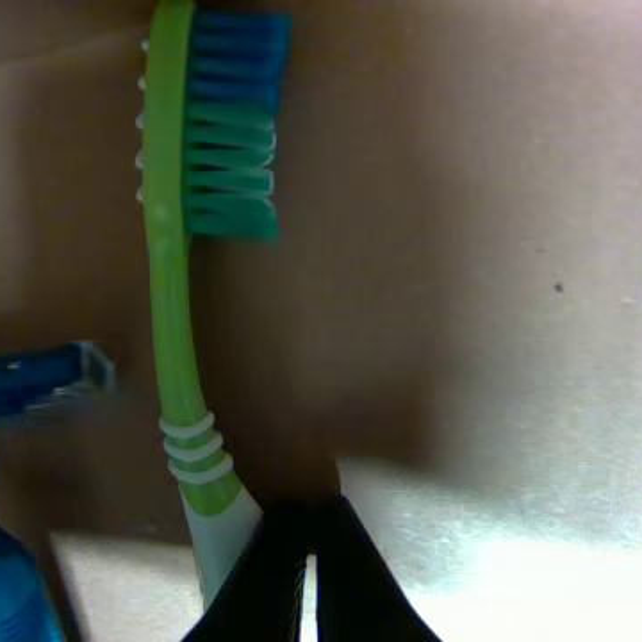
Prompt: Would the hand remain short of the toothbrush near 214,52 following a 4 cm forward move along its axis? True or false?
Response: false

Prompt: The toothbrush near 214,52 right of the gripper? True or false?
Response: false

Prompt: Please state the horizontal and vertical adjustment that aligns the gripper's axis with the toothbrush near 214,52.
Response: left 1.0 cm and up 7.1 cm

